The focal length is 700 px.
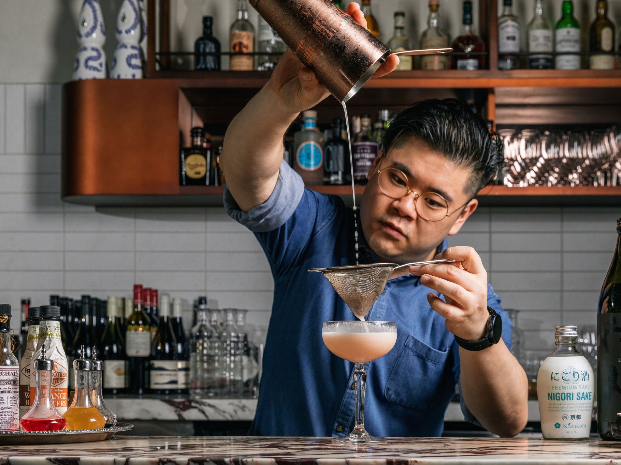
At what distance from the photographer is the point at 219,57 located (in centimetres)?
312

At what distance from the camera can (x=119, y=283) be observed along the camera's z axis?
320cm

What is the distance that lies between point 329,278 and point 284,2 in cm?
49

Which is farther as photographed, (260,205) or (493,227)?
(493,227)

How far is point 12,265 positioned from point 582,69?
2.63 m

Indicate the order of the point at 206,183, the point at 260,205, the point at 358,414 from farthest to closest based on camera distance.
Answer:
the point at 206,183 → the point at 260,205 → the point at 358,414

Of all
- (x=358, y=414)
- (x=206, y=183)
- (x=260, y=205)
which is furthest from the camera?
(x=206, y=183)

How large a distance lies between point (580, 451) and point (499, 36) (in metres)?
2.29

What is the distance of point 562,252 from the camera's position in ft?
10.4

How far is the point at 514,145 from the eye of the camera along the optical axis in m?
2.78

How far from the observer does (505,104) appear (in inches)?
120

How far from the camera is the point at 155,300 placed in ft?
9.90

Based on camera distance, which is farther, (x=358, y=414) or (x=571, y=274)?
(x=571, y=274)

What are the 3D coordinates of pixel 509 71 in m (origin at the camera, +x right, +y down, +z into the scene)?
(0.80, -0.64, 2.78)

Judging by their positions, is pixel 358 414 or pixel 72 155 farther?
pixel 72 155

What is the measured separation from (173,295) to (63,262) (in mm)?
534

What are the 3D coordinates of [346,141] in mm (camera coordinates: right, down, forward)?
(148, -377, 2907)

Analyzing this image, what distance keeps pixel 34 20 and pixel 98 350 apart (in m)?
1.58

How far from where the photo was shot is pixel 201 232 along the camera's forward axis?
3218 millimetres

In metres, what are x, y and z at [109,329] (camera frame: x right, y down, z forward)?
(-0.87, 0.42, 3.03)

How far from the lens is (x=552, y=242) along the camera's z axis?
10.4 feet

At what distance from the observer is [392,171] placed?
5.06 ft

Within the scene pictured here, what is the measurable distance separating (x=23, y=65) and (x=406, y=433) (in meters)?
2.64
